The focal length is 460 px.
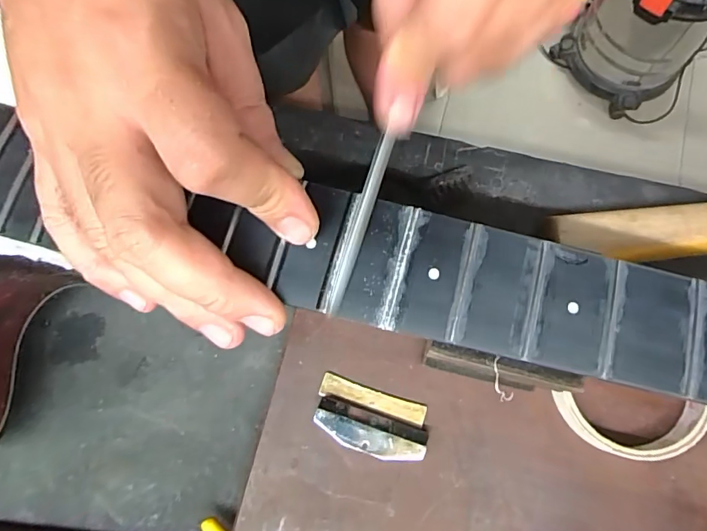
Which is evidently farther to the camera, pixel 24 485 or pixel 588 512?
pixel 24 485

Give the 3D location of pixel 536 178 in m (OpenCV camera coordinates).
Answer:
(0.131, -0.062, 0.318)

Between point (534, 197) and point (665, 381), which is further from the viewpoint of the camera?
point (534, 197)

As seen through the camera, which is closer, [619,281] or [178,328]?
[619,281]

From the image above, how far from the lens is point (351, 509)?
0.835ft

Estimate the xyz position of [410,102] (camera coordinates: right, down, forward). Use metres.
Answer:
(0.023, -0.064, 0.179)

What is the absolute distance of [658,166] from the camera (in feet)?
3.613

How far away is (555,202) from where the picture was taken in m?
0.313

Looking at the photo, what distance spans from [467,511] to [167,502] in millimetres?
179

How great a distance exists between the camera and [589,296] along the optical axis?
167 mm

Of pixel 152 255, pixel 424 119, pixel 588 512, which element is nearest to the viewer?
pixel 152 255

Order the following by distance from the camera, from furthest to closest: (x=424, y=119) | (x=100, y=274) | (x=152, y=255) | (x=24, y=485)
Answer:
(x=424, y=119)
(x=24, y=485)
(x=100, y=274)
(x=152, y=255)

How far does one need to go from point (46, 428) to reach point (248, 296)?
224mm

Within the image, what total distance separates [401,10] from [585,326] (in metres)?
0.138

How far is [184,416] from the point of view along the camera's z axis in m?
0.302

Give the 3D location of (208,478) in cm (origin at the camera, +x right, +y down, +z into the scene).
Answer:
(-8.7, 12.9, 29.1)

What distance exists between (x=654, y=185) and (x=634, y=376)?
20.8 cm

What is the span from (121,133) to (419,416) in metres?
0.200

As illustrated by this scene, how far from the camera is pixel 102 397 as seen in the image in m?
0.310

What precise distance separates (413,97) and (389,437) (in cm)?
17.4

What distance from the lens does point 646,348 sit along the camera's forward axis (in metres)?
0.160

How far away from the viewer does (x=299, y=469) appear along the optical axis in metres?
0.264

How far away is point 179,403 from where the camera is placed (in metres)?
0.304
